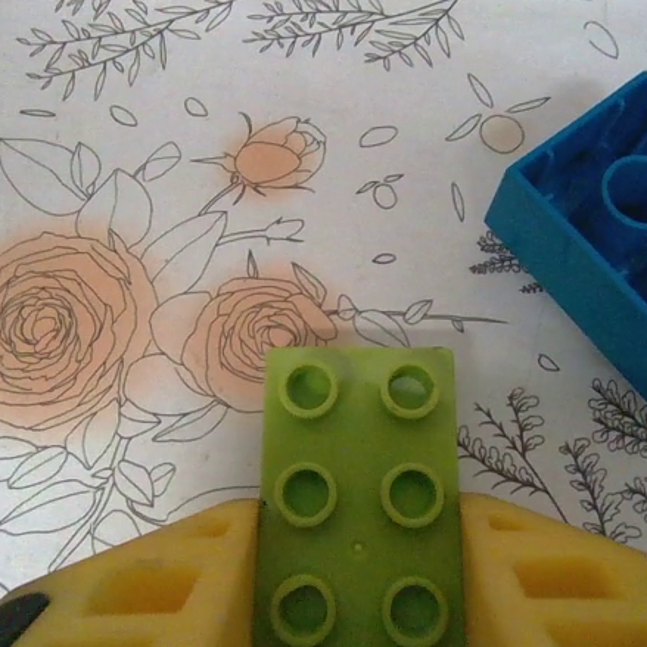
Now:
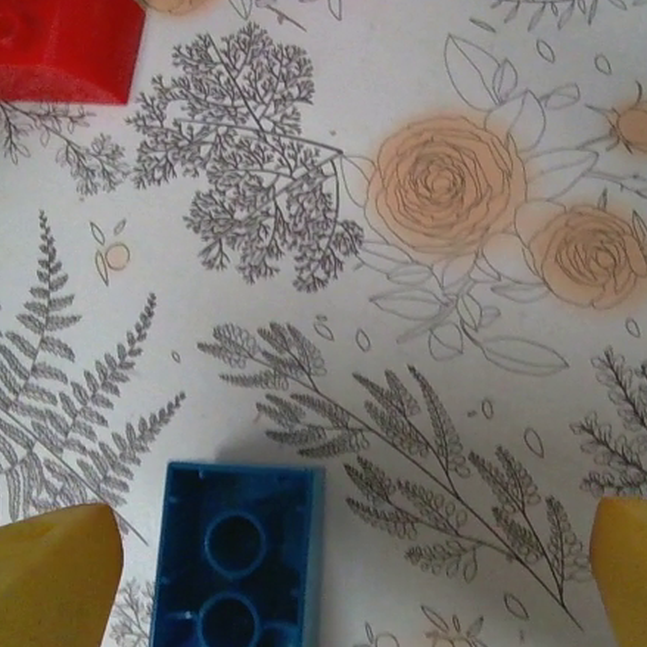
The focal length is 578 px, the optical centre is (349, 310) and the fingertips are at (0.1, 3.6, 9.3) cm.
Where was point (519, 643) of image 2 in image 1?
out of view
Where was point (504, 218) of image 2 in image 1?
[139, 339]
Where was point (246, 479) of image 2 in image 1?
out of view
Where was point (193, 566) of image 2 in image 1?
out of view
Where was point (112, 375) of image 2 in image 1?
out of view
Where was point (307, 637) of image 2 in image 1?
out of view
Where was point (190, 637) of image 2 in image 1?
out of view
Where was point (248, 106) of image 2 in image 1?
out of view
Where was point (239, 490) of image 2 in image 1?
out of view
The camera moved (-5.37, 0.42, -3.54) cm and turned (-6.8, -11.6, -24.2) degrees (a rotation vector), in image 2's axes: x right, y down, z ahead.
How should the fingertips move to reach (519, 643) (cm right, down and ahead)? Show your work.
Match in image 1: out of view, so can't triangulate
Depth by eye ≈ 12.8 cm
Right of the camera = (x - centre x) · depth / focal length = (519 - 349) · 12.8 / 578 = 3.8 cm
Down from the camera = (y - centre y) · depth / focal length = (643 - 310) · 12.8 / 578 = 7.4 cm
Offset = (right, down, depth) - fingertips = (3.8, 7.4, 12.8) - (0.1, 3.6, 9.3) = (3.7, 3.8, 3.5) cm
Between the fingers? no
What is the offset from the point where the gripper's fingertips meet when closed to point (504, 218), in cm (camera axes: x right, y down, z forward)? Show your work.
Match in image 1: (139, 339)
Lens distortion: small
Corrected for the turn = (139, 339) rotated by (6.8, 11.6, 24.2) degrees = (280, 211)
Disparity in x = 280 - 504 = -224 px
Pixels from centre = 280 - 349 = -69 px
Depth = (focal length · move right - pixels from centre · move ahead) / disparity = (578 · (-5.37) - (-69) · (-3.54)) / (-224) = (-3103.86 - 244.26) / (-224) = -3348.12 / (-224) = 14.9 cm
Right of the camera = (x - centre x) · depth / focal length = (504 - 349) · 14.9 / 578 = 4.0 cm
Down from the camera = (y - centre y) · depth / focal length = (218 - 310) · 14.9 / 578 = -2.4 cm
Offset = (right, down, depth) - fingertips = (4.0, -2.4, 14.9) - (0.1, 3.6, 9.3) = (3.9, -6.0, 5.6) cm
Between the fingers? no
